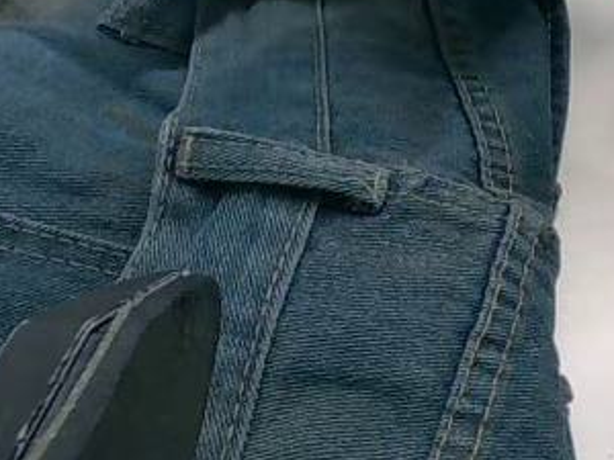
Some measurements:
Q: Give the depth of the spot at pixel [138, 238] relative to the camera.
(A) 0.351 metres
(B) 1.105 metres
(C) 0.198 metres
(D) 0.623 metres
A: C
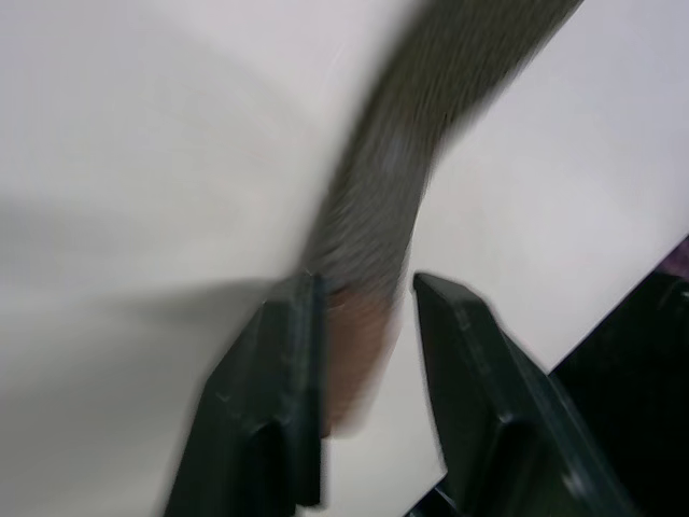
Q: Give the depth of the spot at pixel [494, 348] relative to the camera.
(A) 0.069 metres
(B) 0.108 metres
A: A
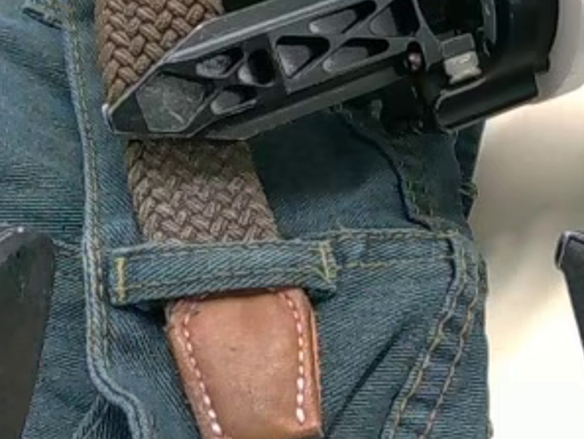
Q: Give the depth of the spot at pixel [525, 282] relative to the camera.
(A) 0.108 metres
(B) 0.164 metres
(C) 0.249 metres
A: C
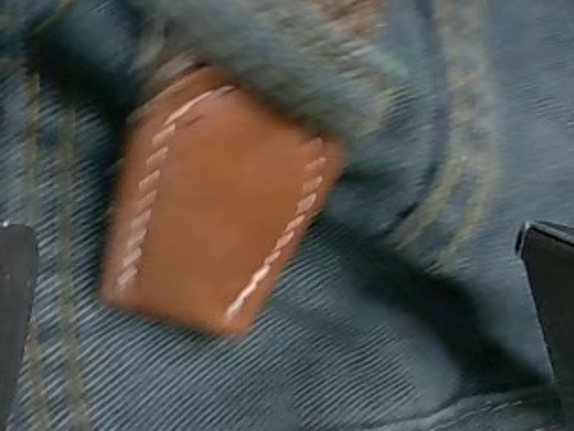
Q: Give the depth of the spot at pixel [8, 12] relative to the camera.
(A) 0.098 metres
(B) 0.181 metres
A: A
